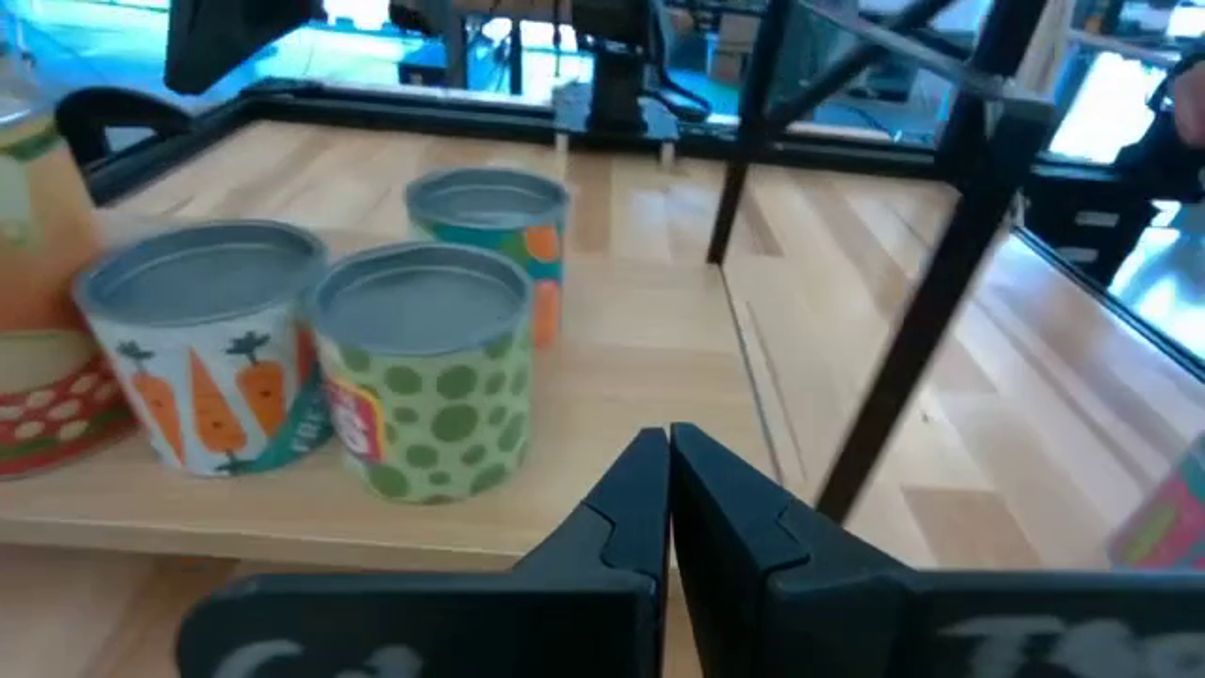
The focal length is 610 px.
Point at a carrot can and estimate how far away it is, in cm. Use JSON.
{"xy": [191, 298], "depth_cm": 18.5}
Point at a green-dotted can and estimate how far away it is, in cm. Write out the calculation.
Position in the image: (420, 307)
Endpoints: (420, 243), (420, 501)
Size in pixels = 501 - 243 = 258 px
Real size ~ 8.6 cm
Depth = focal length * real size / size in pixels = 610 * 8.6 / 258 = 20.3 cm
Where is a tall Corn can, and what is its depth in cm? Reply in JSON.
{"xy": [492, 208], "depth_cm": 25.4}
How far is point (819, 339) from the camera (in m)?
0.38
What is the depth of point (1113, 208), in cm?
65.8
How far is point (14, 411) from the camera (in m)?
0.17
